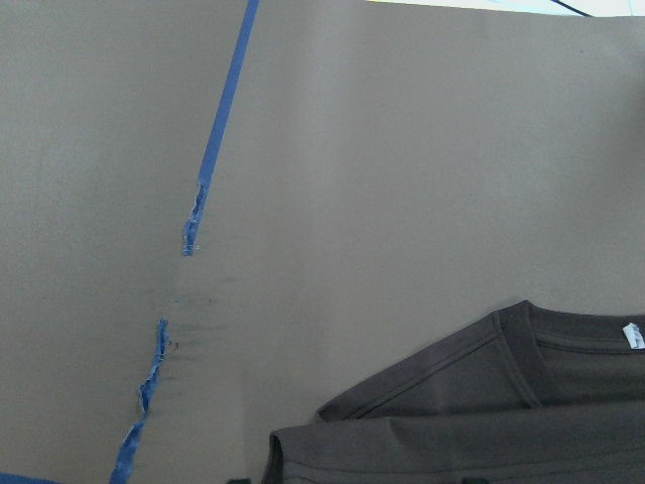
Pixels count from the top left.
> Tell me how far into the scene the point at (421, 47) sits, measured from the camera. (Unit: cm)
~38.9 centimetres
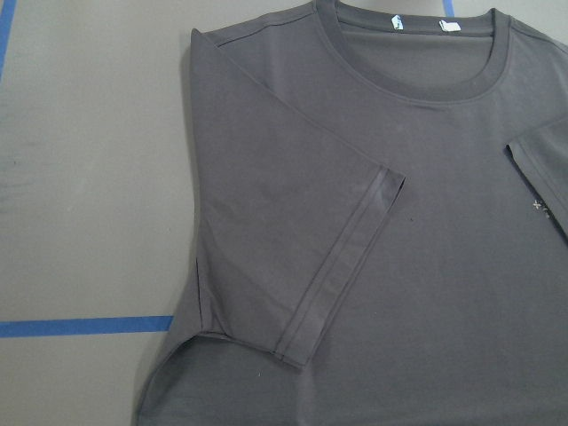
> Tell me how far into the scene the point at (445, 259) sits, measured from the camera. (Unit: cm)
~32.5 centimetres
